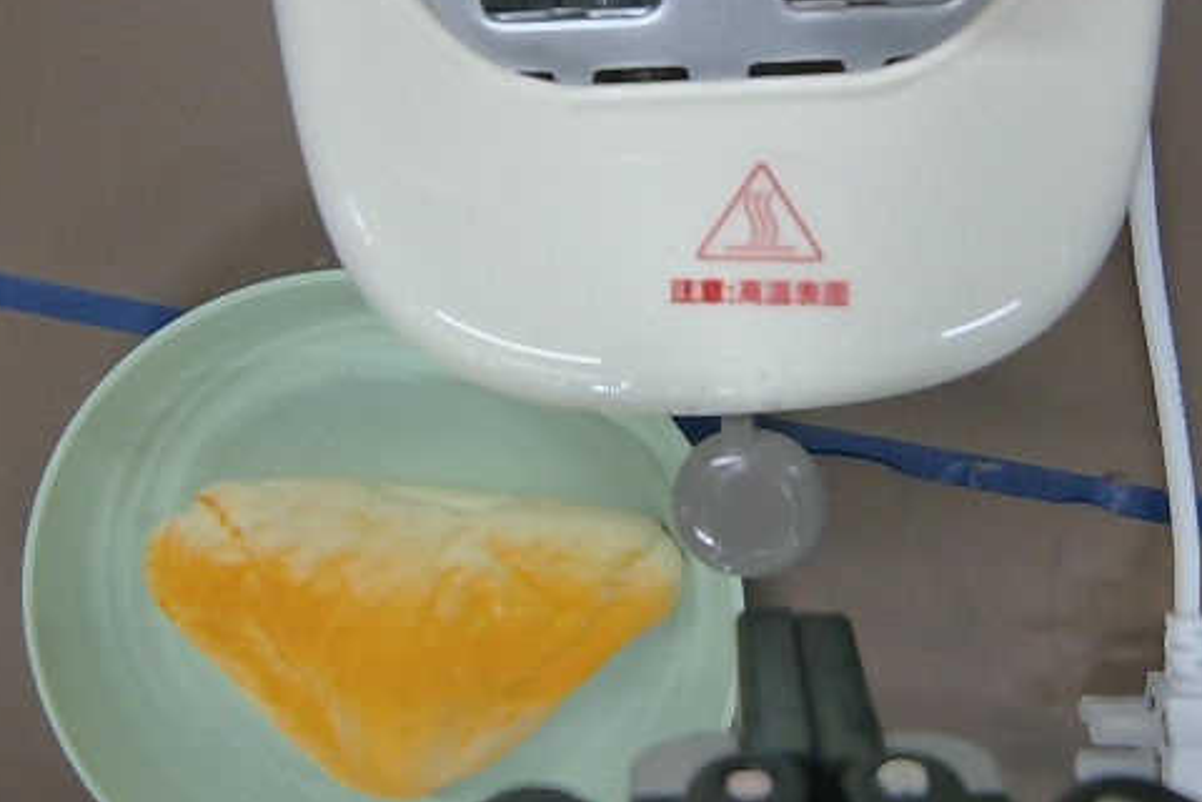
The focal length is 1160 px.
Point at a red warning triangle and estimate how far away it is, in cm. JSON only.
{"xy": [760, 226], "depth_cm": 16.2}
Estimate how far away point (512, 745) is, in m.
0.316
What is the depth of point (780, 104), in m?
0.160
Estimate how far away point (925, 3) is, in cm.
16.3
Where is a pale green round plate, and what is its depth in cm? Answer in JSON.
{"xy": [281, 379], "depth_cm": 32.3}
